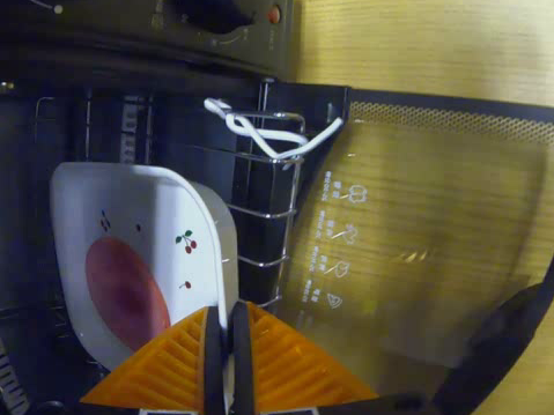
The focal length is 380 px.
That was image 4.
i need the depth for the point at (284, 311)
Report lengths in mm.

231 mm.

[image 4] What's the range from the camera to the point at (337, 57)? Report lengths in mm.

183 mm.

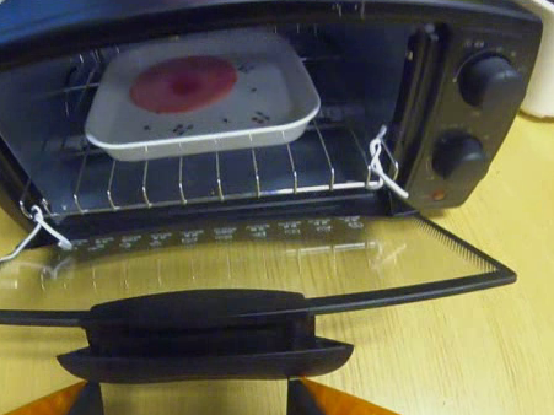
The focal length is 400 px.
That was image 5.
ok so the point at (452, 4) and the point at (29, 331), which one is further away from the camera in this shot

The point at (29, 331).

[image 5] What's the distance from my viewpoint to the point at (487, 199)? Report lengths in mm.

310 mm.

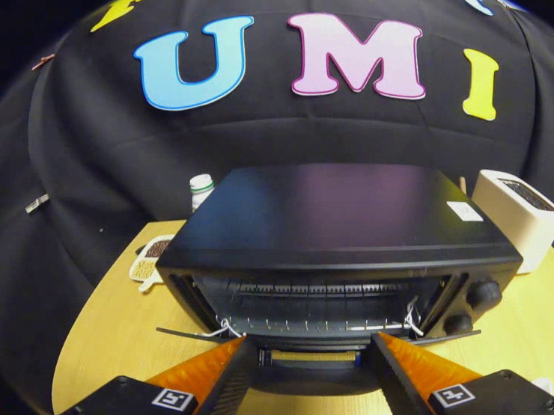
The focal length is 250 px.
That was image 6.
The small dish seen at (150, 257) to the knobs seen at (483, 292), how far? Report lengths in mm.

576 mm.

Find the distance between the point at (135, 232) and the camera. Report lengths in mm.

826 mm.

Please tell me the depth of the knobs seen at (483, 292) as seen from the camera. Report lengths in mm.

152 mm.

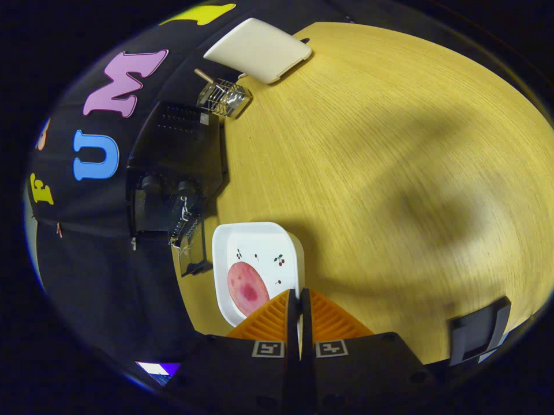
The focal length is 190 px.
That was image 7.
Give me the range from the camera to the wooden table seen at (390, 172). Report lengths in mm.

129 mm.

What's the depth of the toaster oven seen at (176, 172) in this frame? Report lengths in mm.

275 mm.

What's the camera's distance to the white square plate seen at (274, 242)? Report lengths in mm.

182 mm.

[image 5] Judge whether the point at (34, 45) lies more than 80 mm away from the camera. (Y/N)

Y.

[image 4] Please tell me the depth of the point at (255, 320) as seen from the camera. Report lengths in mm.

139 mm.

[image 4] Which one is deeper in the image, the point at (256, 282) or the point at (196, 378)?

The point at (256, 282).

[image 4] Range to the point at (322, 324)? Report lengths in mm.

223 mm.

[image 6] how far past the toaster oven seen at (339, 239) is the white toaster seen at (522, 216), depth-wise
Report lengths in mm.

74 mm.

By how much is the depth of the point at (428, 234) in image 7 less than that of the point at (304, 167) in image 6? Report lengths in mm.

247 mm.

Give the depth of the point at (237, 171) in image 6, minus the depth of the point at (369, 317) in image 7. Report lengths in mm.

240 mm.

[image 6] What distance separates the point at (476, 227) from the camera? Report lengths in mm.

178 mm.

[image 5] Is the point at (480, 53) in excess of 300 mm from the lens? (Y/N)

N.

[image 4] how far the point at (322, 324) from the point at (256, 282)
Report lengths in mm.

64 mm.

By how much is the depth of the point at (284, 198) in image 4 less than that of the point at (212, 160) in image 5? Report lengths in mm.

96 mm.

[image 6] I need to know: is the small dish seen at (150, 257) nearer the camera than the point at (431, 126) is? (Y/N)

Y.

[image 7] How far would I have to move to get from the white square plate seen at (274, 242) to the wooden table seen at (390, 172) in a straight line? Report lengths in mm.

128 mm.

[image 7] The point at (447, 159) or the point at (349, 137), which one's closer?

The point at (447, 159).

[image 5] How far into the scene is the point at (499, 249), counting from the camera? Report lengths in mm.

276 mm.

